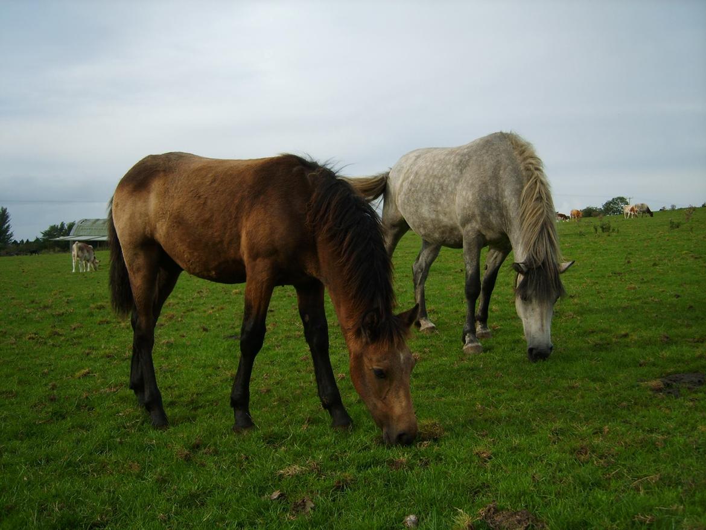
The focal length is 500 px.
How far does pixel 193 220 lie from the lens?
538cm

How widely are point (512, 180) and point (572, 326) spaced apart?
10.7 ft

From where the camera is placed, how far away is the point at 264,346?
9094 millimetres

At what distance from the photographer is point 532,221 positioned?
6.58 metres

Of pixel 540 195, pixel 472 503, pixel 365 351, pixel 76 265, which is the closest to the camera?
pixel 472 503

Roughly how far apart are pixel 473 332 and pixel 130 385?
4898mm

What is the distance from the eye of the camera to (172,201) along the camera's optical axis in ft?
18.5

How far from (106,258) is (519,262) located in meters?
37.3

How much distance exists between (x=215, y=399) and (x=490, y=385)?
132 inches

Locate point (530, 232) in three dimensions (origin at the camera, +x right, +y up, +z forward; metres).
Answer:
(2.30, 0.42, 6.55)

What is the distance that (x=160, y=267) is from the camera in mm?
6203

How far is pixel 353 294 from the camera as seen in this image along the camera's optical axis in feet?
14.7

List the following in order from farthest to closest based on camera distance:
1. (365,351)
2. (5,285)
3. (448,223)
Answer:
(5,285) → (448,223) → (365,351)

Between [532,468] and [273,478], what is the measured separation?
1924 mm

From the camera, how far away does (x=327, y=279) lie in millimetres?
4719

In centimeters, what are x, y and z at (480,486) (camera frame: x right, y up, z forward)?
(89, -155, 352)

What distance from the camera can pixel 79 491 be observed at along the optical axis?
3822mm

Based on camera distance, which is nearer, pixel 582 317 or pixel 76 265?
pixel 582 317

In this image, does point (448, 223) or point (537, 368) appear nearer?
point (537, 368)

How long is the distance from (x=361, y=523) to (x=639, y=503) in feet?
5.51

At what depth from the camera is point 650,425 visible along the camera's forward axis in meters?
4.32

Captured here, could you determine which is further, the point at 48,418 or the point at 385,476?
the point at 48,418

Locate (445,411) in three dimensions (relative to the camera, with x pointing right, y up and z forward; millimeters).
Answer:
(943, -1499, 5160)
